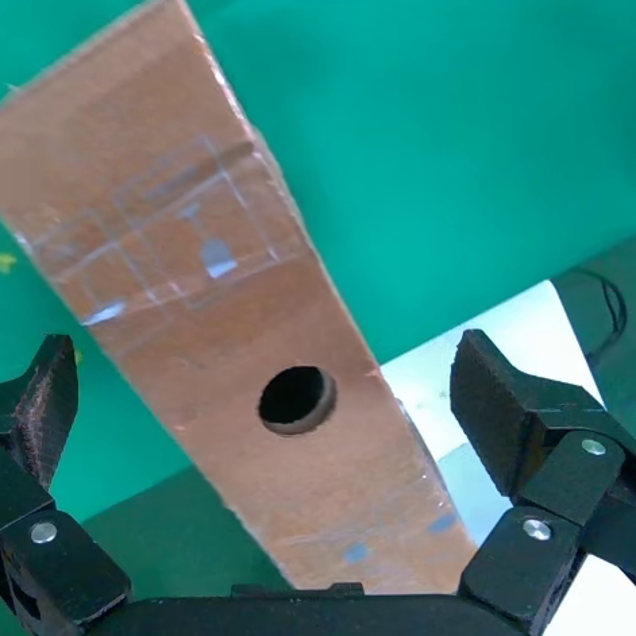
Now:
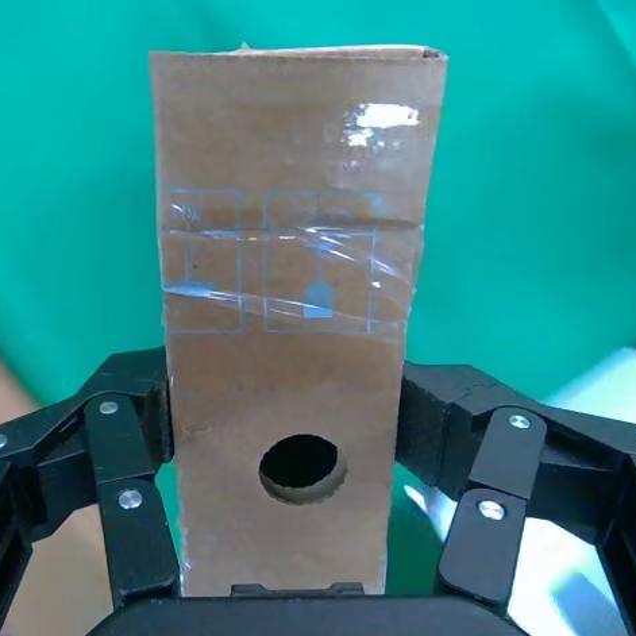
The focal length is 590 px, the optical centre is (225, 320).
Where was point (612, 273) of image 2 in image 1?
[537, 198]
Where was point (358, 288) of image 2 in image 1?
moved
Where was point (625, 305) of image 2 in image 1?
[543, 238]
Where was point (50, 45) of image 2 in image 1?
out of view
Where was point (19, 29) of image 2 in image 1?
out of view
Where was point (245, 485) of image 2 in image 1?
moved
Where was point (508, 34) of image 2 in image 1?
out of view
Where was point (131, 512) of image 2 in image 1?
on the gripper
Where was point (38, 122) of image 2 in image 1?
out of view
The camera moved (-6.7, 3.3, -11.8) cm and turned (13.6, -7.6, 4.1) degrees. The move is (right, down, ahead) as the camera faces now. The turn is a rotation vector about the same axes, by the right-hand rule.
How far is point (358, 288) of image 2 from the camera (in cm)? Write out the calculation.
Same point in image 1: it moved, so can't triangulate
Depth by eye ≈ 12.3 cm
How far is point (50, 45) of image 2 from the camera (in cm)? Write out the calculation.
Same point in image 1: out of view, so can't triangulate
Depth by eye ≈ 42.2 cm
